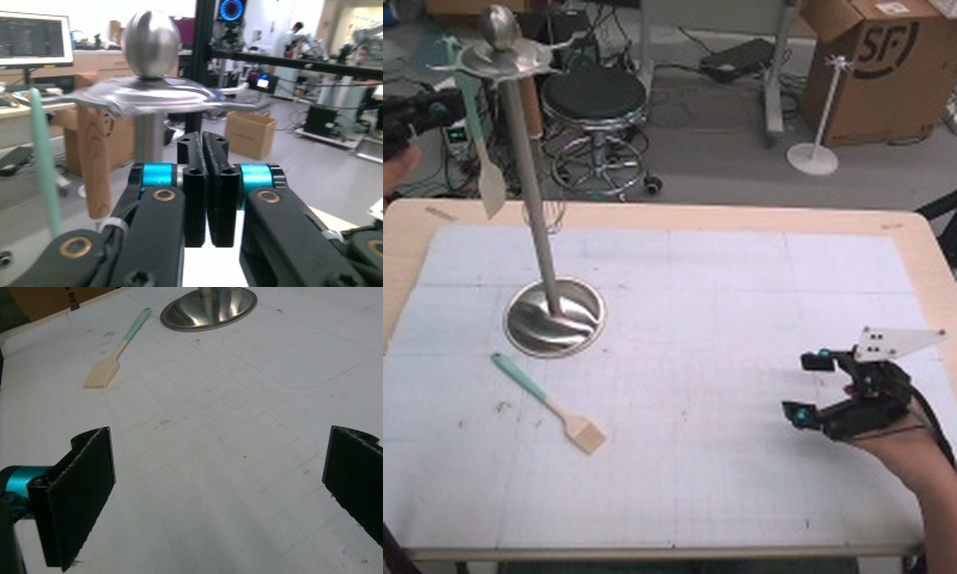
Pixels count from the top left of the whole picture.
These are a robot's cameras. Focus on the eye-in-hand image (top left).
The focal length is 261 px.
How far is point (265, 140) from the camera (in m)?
2.409
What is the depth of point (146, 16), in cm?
13.6
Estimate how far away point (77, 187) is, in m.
1.863
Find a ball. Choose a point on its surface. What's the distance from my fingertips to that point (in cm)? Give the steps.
Where the fingertips would meet: pixel (198, 160), depth: about 11.4 cm
Ball: pixel (151, 36), depth: about 13.5 cm
Ahead = object depth - fingertip depth = 13.5 - 11.4 = 2.1 cm
Right of the fingertips: about -2.2 cm
Down from the fingertips: about -6.3 cm
Straight-line distance = sqrt(ahead^2 + right^2 + down^2) = sqrt(2.1^2 + (-2.2)^2 + (-6.3)^2) = 7.0 cm
